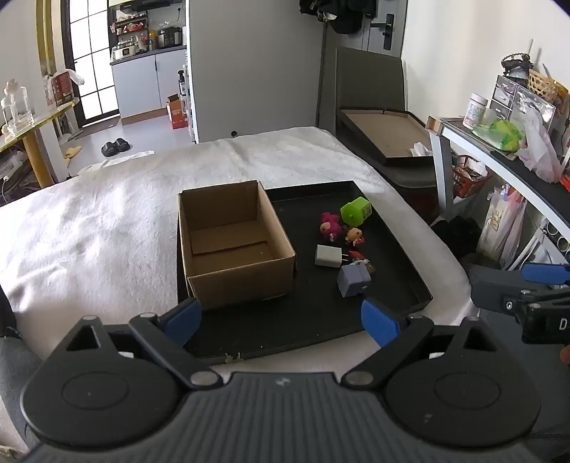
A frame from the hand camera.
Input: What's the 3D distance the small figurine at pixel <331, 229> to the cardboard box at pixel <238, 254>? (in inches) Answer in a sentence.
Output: Measured point to point, the small figurine at pixel <331, 229> and the cardboard box at pixel <238, 254> are 6.9 inches apart.
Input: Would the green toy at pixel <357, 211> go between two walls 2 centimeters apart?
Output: no
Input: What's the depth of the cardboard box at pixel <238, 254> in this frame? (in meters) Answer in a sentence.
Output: Relative to the camera, the cardboard box at pixel <238, 254> sits at a depth of 0.459 meters.
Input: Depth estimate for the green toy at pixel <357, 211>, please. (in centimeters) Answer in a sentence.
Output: From where the picture was taken, the green toy at pixel <357, 211> is about 50.5 centimeters away.
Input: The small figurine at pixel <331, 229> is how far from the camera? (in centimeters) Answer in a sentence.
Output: Relative to the camera, the small figurine at pixel <331, 229> sits at a depth of 48.6 centimeters.
